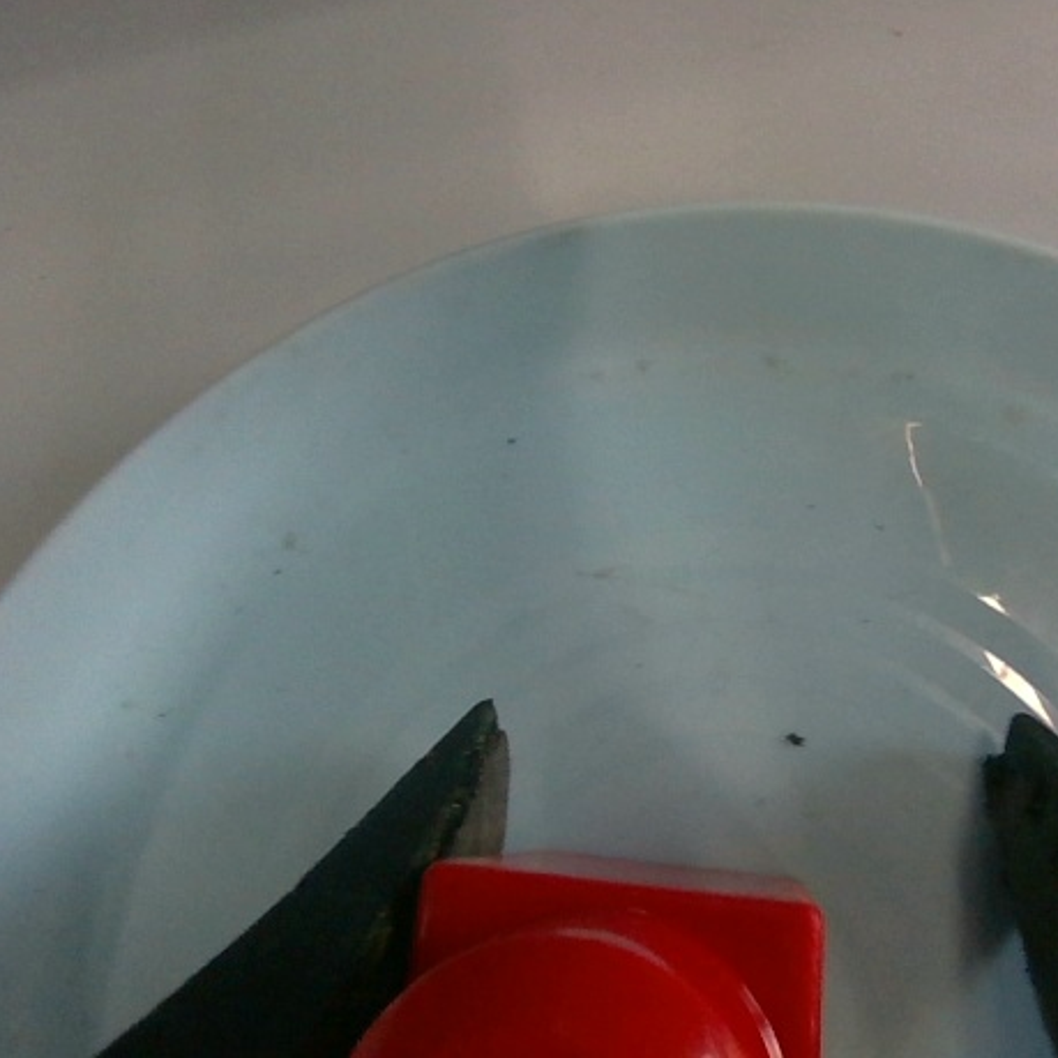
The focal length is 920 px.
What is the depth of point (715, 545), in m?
0.113
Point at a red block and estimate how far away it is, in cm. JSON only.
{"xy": [600, 966], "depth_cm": 5.8}
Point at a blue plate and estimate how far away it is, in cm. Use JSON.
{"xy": [667, 413], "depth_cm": 11.8}
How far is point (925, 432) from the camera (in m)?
0.113
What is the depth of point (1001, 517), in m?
0.109
